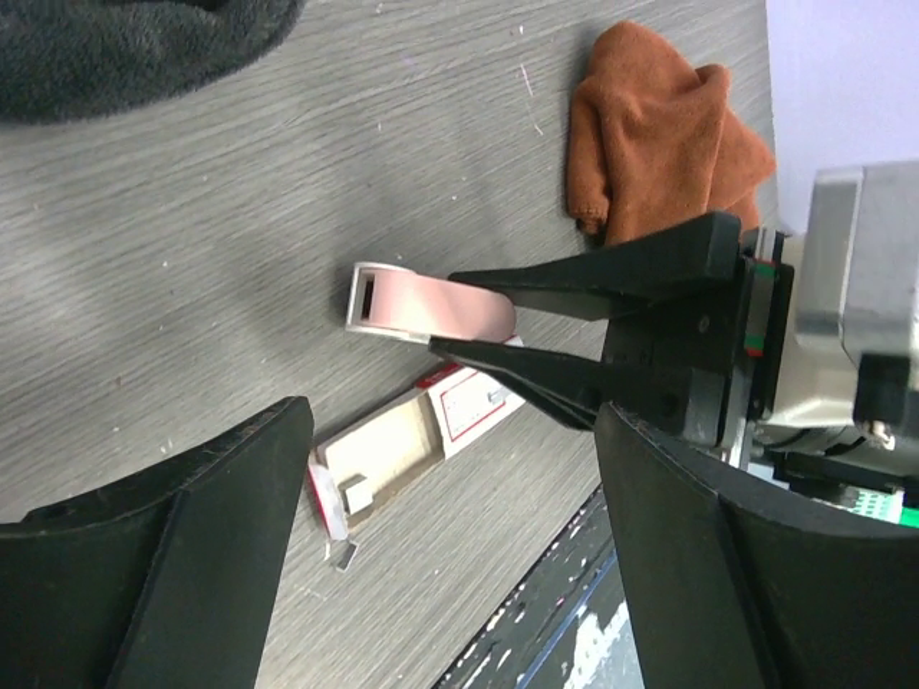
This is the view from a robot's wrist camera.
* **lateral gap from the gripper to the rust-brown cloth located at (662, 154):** Right 121 millimeters
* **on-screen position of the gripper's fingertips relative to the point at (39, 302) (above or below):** Below
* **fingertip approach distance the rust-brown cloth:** 216 millimeters
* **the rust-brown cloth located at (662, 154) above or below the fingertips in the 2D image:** Above
